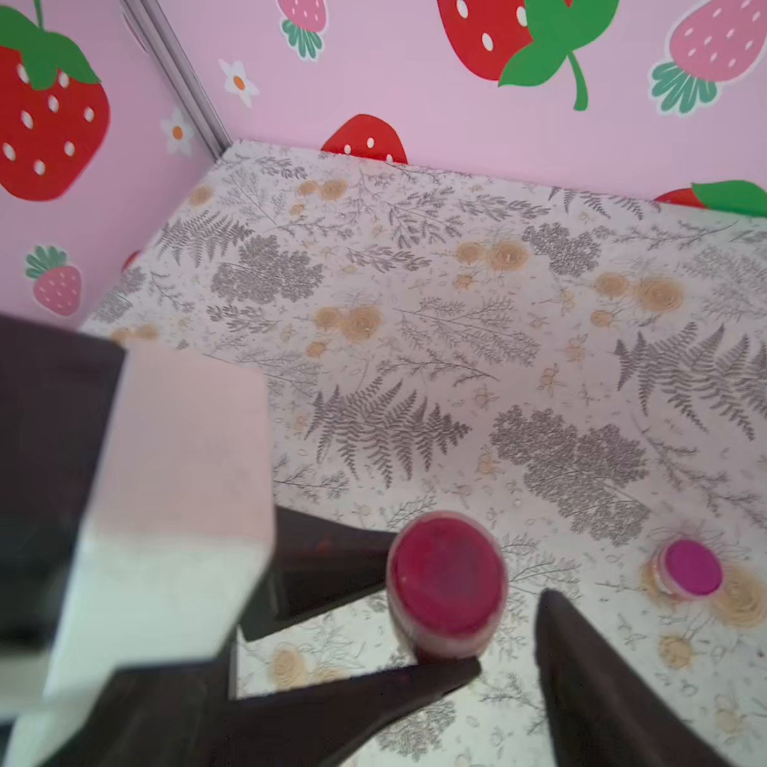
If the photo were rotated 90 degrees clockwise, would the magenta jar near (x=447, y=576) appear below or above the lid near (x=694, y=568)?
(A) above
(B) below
(A) above
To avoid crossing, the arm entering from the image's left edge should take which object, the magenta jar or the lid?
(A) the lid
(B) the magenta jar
(B) the magenta jar
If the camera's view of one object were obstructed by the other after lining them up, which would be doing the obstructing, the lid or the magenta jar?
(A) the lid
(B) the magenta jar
(B) the magenta jar
